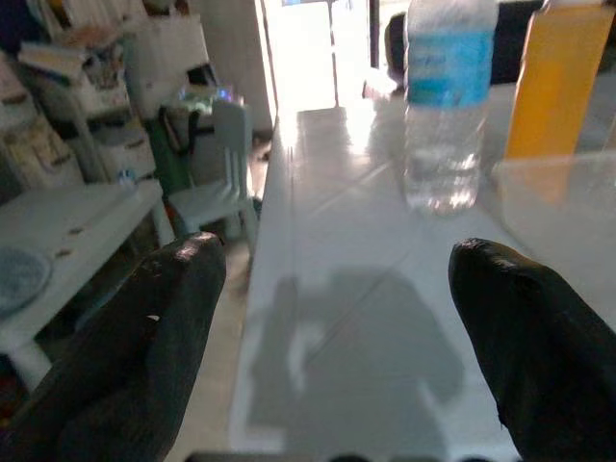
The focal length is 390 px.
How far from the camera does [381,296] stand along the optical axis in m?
0.253

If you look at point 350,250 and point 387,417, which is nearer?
point 387,417

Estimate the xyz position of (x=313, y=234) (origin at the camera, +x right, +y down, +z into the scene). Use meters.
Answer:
(0.002, 0.003, 0.329)

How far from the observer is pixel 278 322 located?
0.788ft

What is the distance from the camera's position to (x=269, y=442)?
0.177 metres

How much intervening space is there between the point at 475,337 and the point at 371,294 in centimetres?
16.8

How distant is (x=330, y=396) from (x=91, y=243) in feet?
2.855

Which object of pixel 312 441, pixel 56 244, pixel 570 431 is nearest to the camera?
pixel 570 431

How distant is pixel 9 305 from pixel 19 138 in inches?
30.37

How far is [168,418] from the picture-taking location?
0.068 m

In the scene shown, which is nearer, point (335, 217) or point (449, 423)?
point (449, 423)

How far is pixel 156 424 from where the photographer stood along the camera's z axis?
6.4 centimetres

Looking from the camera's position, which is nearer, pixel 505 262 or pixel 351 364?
pixel 505 262

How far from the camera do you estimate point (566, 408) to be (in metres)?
0.061

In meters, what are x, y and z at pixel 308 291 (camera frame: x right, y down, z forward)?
(-0.002, 0.041, 0.264)

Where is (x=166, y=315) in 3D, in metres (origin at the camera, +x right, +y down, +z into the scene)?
(-0.024, 0.014, 0.065)

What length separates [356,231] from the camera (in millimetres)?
327

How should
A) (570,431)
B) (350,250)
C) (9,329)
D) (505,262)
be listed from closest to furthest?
(570,431)
(505,262)
(350,250)
(9,329)

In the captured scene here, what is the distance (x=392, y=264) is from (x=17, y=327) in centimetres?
72.6

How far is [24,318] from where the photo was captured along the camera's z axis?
0.709 meters

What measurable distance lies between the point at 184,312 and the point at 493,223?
0.989 ft

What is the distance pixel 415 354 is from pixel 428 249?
103 millimetres

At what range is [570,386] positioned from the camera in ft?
0.199
